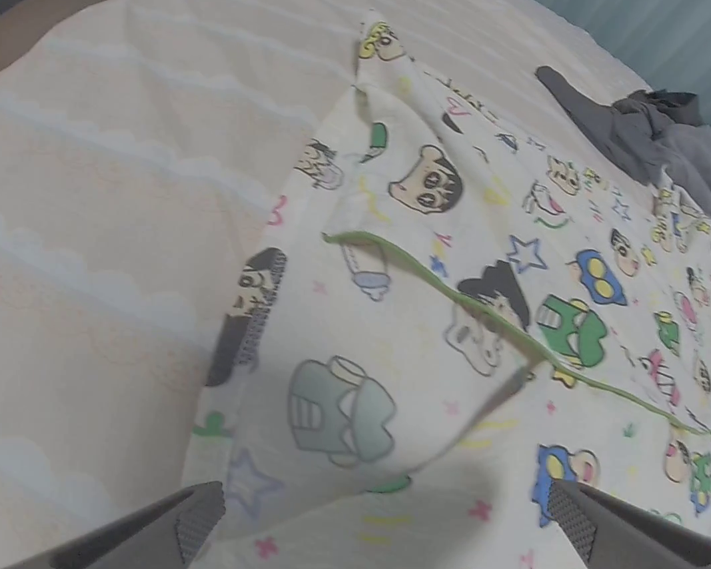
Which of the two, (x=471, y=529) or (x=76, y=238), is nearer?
(x=471, y=529)

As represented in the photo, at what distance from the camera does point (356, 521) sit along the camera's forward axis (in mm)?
109

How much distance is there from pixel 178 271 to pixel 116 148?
3.65 inches

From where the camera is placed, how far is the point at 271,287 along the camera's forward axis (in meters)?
0.153

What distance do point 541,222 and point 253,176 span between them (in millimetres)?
198

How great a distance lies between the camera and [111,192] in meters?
0.154

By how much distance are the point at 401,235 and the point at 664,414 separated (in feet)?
0.710

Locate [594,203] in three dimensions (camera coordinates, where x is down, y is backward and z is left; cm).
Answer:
(-8.0, -27.6, -22.0)

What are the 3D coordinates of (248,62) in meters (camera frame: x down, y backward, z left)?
(-0.166, -0.232, 0.082)

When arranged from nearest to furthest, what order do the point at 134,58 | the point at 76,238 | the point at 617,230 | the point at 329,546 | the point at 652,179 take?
the point at 329,546 < the point at 76,238 < the point at 134,58 < the point at 617,230 < the point at 652,179

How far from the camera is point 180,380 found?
4.86 inches

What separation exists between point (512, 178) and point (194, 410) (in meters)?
0.256

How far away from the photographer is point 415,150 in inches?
8.06

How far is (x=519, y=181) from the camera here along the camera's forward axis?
24.6cm

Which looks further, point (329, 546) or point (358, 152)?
point (358, 152)

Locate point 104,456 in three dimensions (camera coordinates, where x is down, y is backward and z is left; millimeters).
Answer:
(60, -102, 93)

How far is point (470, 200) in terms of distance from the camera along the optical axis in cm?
18.9

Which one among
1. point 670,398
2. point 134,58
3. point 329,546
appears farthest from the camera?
point 134,58

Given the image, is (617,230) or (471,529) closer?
(471,529)

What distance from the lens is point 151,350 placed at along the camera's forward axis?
0.413ft

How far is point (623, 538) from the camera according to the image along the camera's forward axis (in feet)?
0.148

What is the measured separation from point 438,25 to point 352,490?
0.500 metres

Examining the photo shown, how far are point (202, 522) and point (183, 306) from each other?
8.6 cm
